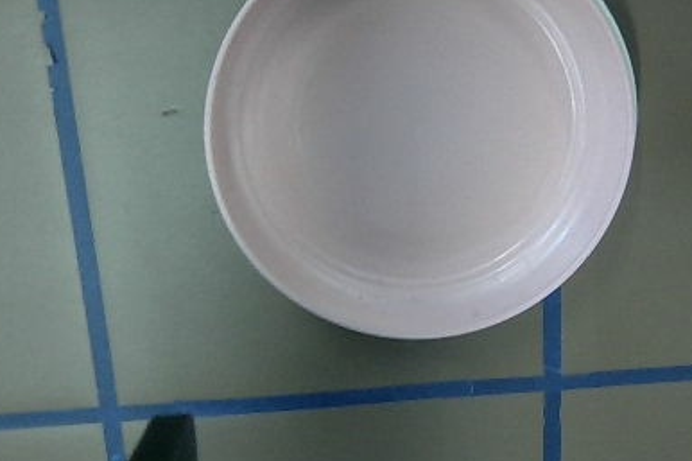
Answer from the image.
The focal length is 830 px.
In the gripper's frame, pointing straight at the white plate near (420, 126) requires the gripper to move up.
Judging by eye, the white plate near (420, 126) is 0.40 meters from the camera.
